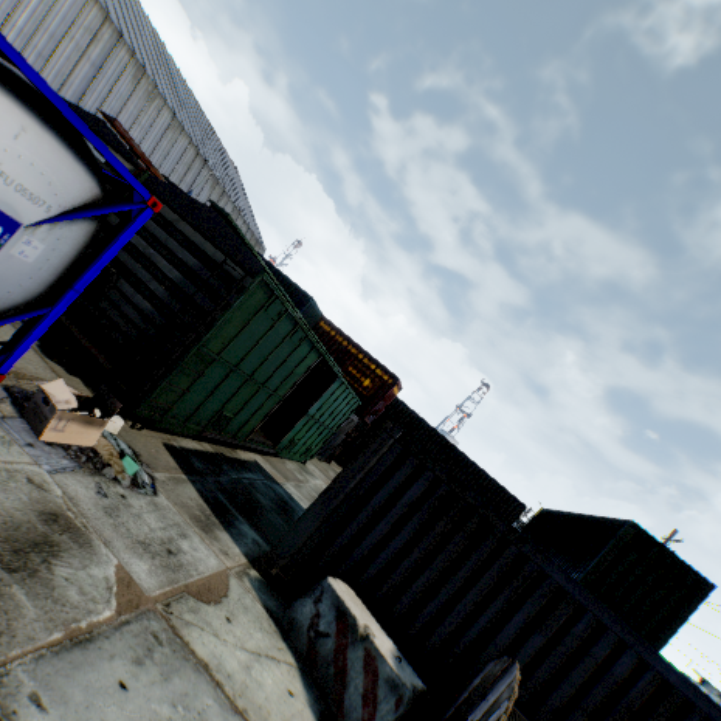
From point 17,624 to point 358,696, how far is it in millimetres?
3798

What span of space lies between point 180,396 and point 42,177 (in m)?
4.61

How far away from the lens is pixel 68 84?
30283 millimetres

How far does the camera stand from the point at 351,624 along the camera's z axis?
5.89 m

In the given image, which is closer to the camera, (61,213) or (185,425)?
(61,213)

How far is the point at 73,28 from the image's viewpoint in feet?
95.8

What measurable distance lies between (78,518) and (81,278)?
2.93 metres

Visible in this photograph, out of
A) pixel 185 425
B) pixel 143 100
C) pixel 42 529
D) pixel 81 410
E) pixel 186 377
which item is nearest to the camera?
pixel 42 529

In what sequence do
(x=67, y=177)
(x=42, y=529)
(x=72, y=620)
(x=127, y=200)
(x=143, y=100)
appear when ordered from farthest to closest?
(x=143, y=100) → (x=127, y=200) → (x=67, y=177) → (x=42, y=529) → (x=72, y=620)

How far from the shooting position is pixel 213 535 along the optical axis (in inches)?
275

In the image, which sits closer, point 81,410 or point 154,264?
point 81,410

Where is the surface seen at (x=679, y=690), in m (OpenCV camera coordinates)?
(3.84, 4.04, 6.23)

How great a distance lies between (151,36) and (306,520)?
49237 mm

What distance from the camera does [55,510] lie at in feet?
14.9

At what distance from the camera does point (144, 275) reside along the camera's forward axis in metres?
8.50

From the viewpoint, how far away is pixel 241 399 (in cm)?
1091

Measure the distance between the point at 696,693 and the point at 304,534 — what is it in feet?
17.0

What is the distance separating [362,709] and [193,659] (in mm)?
2175

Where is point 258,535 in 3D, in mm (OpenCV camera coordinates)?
(-1847, 3106, 8499)

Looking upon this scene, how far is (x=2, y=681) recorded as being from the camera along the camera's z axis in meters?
2.74

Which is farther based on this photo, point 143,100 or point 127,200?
point 143,100

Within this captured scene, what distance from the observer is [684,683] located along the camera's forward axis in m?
6.25

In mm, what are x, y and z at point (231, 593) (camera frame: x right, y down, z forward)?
(-1633, 2912, 5951)
